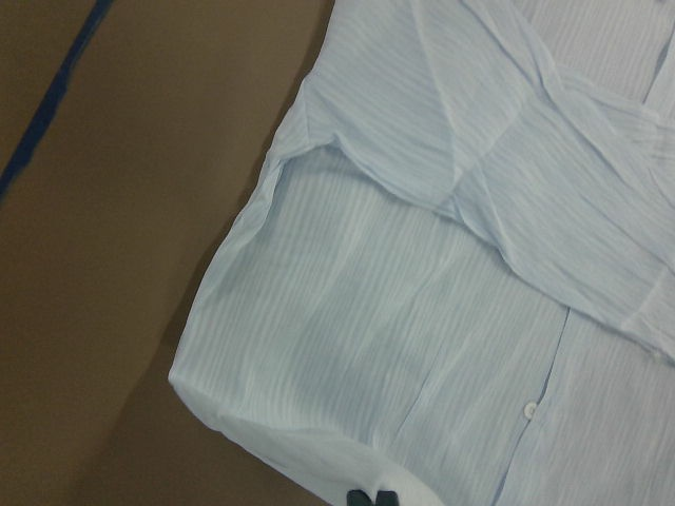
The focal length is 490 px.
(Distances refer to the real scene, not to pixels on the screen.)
Straight-line distance, the spot at 269,211 to the spot at 367,49: 13.0 cm.
The spot at 174,176 sits 29.9 cm from the camera.
From the viewpoint of this photo, the spot at 199,187 is 30.2 cm away.
Of the spot at 492,78 and the spot at 246,373, the more remote from the camera is the spot at 492,78.
Relative to the camera, the spot at 449,64 sits at a depth of 34.3 cm.
The z-distance from the camera to the spot at 269,211 is 31.2 cm.
